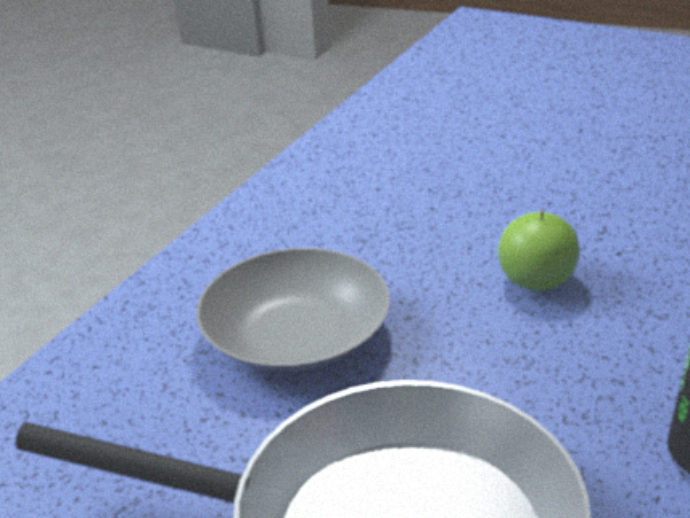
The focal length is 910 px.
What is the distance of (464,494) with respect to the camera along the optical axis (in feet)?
2.163

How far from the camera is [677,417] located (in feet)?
2.166

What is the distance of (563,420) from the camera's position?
72.2 cm

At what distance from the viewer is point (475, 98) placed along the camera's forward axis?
1.215 metres

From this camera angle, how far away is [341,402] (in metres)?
0.696

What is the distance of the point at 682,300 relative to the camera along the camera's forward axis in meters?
0.841

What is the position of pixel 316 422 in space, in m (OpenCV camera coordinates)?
(-0.022, 0.125, 0.687)

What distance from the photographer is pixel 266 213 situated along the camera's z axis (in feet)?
3.322

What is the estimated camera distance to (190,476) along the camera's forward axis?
2.064ft

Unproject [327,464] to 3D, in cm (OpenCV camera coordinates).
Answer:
(-1.4, 15.8, 69.0)

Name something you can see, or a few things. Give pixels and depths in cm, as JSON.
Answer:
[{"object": "bowl", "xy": [293, 308], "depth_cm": 86.0}, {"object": "pan", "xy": [390, 515], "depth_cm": 64.7}]
